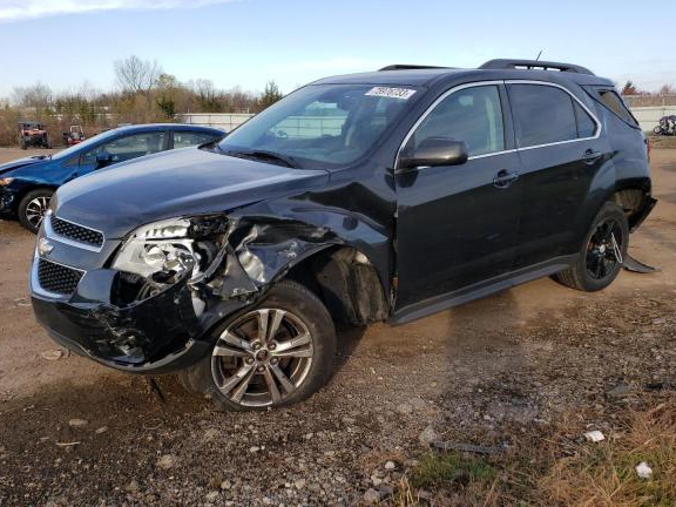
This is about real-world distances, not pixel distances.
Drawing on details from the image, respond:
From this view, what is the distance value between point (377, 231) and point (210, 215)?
104cm

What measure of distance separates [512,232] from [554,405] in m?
1.39

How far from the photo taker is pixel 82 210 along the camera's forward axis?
3.43 meters

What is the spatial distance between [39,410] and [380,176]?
242 centimetres

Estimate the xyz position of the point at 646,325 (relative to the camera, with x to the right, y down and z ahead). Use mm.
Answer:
(2467, 578, 5010)

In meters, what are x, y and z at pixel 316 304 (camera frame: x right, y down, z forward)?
(-0.12, 0.29, 3.58)

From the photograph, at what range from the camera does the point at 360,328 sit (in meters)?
4.91

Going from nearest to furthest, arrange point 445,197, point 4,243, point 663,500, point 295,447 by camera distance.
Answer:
1. point 663,500
2. point 295,447
3. point 445,197
4. point 4,243

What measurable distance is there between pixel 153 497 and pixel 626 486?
6.90 feet

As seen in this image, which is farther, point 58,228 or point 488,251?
point 488,251

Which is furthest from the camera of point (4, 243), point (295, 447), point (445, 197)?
point (4, 243)

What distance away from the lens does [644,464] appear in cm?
290

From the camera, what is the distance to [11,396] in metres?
3.82

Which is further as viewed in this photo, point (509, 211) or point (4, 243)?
point (4, 243)

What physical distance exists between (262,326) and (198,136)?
21.3 feet

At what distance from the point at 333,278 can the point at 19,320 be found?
2.84m

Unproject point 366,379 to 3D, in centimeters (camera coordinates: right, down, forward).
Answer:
(19, 82, 406)

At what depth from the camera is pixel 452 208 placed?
4124mm

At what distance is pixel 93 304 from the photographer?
312 cm

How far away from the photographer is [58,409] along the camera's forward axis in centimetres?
366

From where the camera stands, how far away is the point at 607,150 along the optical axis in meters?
5.37

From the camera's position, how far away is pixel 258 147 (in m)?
4.48

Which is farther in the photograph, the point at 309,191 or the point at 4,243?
the point at 4,243
